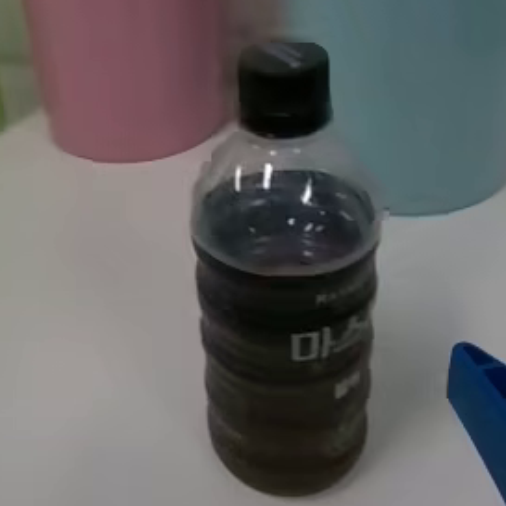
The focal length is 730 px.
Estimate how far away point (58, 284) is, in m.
0.43
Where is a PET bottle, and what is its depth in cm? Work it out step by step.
Location: (286, 282)
Opposite edges: (195, 269), (375, 269)
Apparent span = 375 − 195 = 180 px
Physical span ≈ 6.2 cm
Distance from the camera = focal length × physical span / apparent span = 730 × 6.2 / 180 = 25.1 cm
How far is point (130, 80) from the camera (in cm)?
52.4
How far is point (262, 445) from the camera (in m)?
0.28
